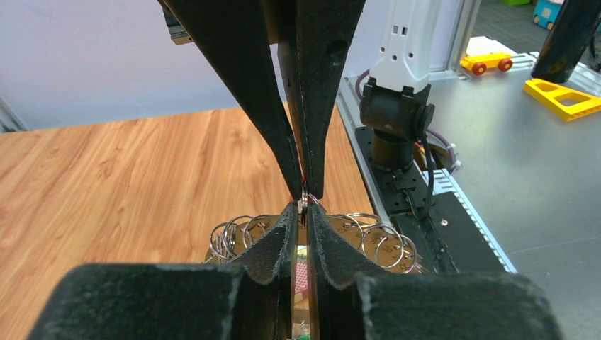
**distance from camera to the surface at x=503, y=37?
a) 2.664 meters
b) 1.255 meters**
a

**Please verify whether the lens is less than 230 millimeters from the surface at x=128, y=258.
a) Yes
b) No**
b

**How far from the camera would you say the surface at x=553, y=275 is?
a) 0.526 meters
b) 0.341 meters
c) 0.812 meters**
b

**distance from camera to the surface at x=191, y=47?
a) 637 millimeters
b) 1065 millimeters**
a

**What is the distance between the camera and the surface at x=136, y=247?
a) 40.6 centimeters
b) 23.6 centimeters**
a

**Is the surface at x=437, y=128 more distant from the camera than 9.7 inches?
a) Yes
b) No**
a

